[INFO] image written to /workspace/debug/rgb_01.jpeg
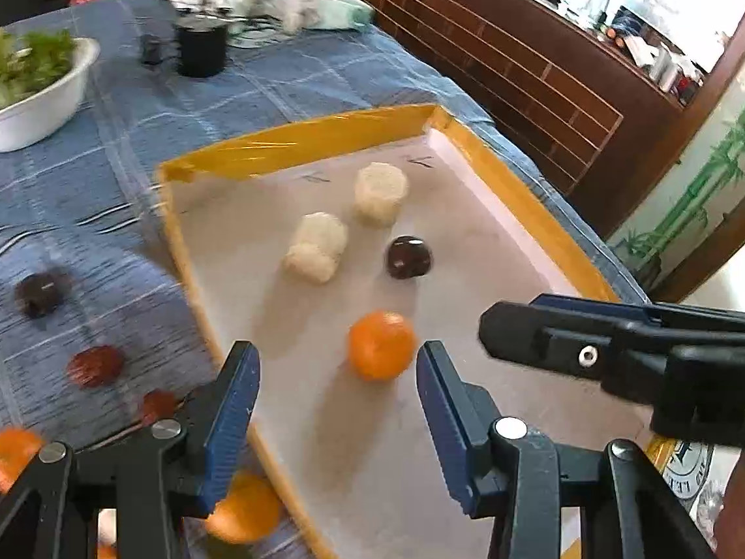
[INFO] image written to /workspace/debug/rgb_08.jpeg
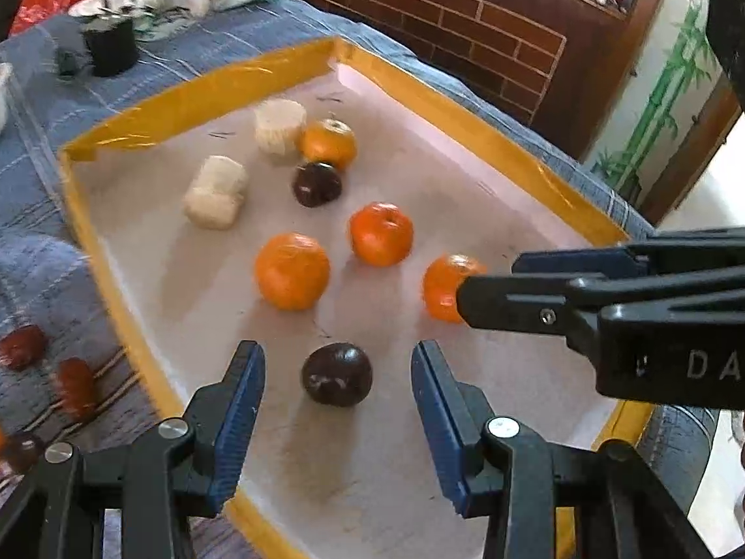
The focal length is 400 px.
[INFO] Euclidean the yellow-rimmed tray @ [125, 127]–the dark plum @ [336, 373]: 20.2 centimetres
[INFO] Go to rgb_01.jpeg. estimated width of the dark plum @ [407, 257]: 3.0 centimetres
